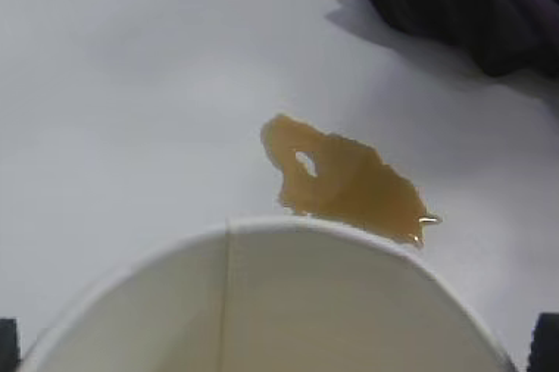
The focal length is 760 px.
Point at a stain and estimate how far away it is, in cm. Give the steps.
Pixel: (336, 177)
Edge pixels: (268, 156), (439, 218)
Span in pixels = √((439 − 268)² + (218 − 156)²) = 182 px
Physical span ≈ 7.1 cm
Depth = focal length × physical span ÷ span in pixels = 760 × 7.1 ÷ 182 = 29.6 cm
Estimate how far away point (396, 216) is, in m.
0.29
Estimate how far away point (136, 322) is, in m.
0.14
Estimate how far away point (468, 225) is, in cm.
29.1
